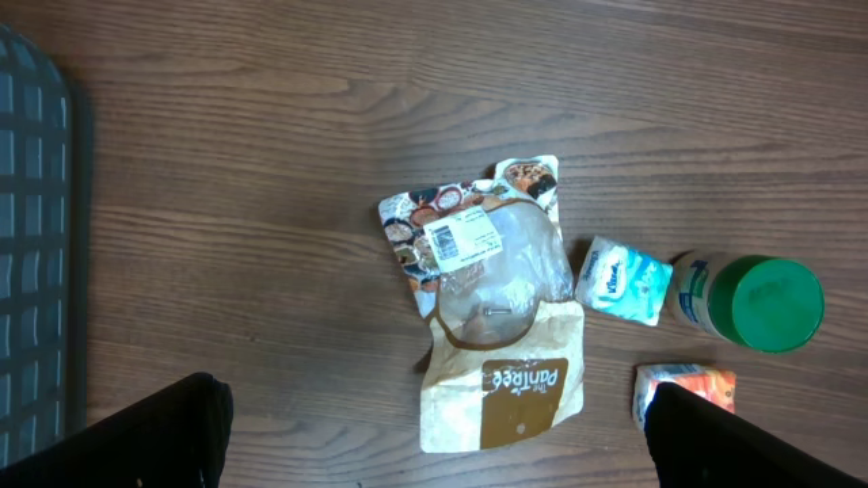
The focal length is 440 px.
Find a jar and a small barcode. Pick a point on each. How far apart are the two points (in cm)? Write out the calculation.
Jar: at (749, 297), depth ≈ 29.3 cm
Small barcode: at (448, 250), depth ≈ 31.5 cm
Offset across the image ≈ 20.4 cm
Depth offset = 31.5 - 29.3 = 2.2 cm
Distance = √(offset across the image² + depth offset²) = √(20.4² + 2.2²) = 20.5 cm
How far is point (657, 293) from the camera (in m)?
0.338
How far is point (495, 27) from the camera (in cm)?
35.8
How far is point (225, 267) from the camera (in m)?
0.359
